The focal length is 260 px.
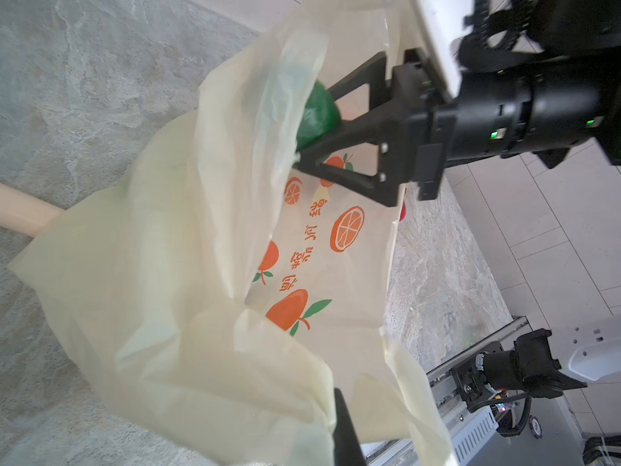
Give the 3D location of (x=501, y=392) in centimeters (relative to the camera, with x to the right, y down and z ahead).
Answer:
(37.0, 28.8, 47.2)

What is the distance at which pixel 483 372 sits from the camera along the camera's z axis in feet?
1.536

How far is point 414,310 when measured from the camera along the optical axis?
476 millimetres

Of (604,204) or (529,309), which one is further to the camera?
(529,309)

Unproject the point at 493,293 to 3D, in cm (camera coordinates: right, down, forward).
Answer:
(49.1, 15.3, 66.3)

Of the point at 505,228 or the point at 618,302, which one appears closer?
the point at 618,302

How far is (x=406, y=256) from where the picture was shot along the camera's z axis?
0.526 metres

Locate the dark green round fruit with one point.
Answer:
(320, 116)

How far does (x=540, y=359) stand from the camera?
0.390 metres

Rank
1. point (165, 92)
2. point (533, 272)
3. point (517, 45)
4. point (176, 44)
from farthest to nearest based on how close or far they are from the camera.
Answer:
point (533, 272) → point (176, 44) → point (165, 92) → point (517, 45)

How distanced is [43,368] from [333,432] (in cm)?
27.8

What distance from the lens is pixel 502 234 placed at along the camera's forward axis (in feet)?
2.352

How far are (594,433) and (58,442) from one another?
3.362 feet

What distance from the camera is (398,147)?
0.145 metres

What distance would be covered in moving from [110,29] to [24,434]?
0.436 meters

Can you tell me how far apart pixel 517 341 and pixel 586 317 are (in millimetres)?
324

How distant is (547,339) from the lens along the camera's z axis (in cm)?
39.9

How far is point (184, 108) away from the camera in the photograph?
383 millimetres
